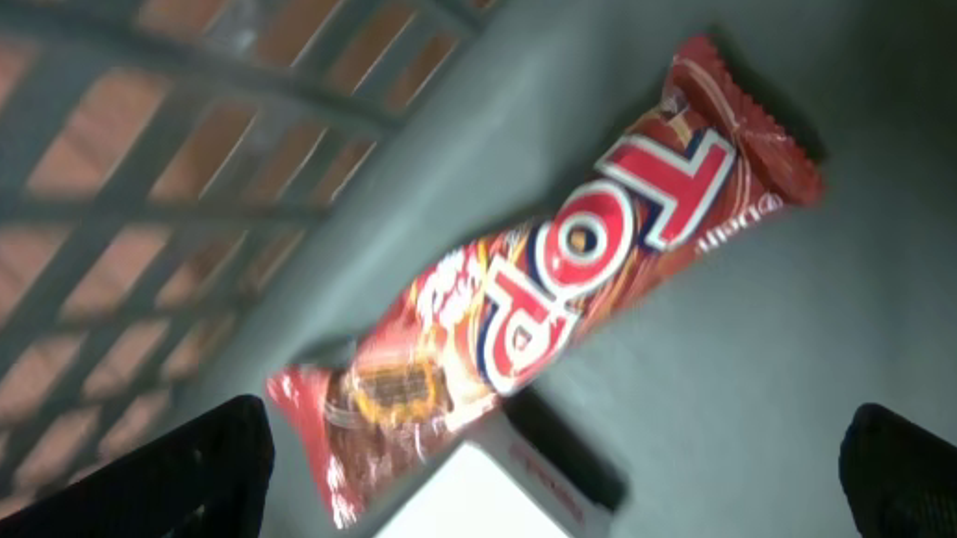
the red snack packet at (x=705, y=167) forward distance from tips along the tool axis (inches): 3
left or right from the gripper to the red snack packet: right
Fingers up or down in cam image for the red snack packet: up
